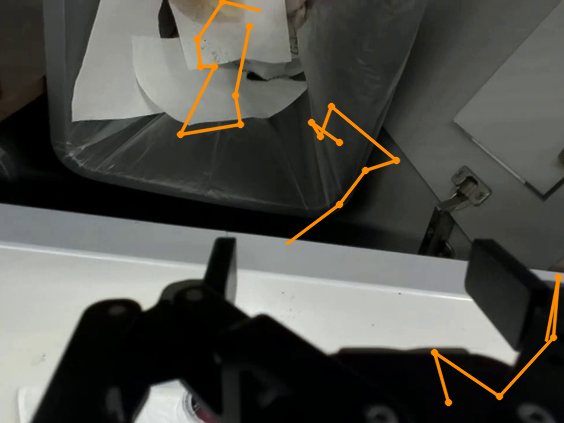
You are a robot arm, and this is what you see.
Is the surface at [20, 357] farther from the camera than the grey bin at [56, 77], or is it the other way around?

The grey bin at [56, 77]

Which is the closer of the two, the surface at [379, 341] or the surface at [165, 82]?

The surface at [379, 341]

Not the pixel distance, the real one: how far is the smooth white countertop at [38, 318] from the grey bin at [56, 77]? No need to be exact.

325 millimeters

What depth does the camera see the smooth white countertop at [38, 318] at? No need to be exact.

249 millimeters

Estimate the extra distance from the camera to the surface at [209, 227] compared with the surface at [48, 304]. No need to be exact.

356 millimeters

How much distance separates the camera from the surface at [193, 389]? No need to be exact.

111 millimeters

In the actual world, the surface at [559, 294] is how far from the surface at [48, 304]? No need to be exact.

247 millimeters

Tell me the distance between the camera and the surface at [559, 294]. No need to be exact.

118 millimeters

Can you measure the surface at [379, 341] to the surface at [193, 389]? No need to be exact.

192 millimeters

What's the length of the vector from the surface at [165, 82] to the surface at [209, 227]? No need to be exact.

216 millimeters

